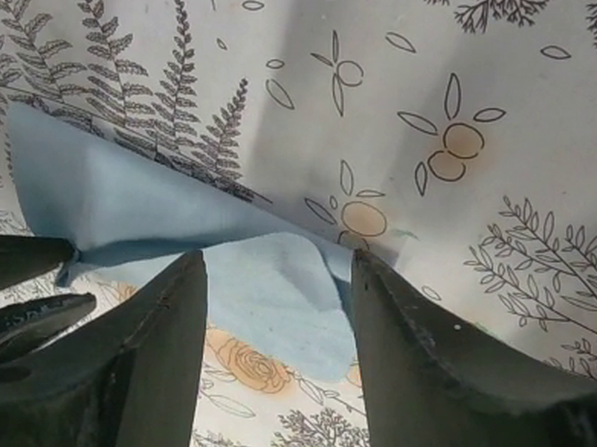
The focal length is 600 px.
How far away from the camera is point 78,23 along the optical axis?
0.559 ft

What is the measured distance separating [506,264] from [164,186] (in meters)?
0.10

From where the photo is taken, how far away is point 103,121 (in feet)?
0.61

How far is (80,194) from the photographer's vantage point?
7.99 inches

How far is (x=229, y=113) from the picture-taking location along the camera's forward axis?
16.5cm

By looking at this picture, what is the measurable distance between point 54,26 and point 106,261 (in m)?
0.08

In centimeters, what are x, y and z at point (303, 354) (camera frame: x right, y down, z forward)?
(0.1, 4.3, 20.2)

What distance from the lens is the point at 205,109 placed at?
16.8 centimetres

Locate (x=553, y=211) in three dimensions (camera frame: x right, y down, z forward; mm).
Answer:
(60, -3, 142)

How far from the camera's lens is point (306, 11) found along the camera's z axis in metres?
0.14

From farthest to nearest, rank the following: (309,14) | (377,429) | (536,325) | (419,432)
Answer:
1. (536,325)
2. (309,14)
3. (377,429)
4. (419,432)

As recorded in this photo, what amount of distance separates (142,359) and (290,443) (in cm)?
16.4

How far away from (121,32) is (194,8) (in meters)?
0.03

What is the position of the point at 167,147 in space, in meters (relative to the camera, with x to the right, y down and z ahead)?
(-0.040, -0.024, 0.182)

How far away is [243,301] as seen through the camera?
19.7cm

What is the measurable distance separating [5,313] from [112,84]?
7.7 cm

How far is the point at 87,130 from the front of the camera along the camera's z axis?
192mm

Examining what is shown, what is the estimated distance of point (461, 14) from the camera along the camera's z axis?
0.416 feet

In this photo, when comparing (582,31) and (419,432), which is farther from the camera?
(582,31)

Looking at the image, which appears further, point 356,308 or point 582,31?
point 356,308

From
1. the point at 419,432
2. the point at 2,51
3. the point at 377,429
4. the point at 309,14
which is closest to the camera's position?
the point at 419,432

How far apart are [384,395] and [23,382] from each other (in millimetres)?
64

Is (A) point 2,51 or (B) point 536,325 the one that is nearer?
(B) point 536,325
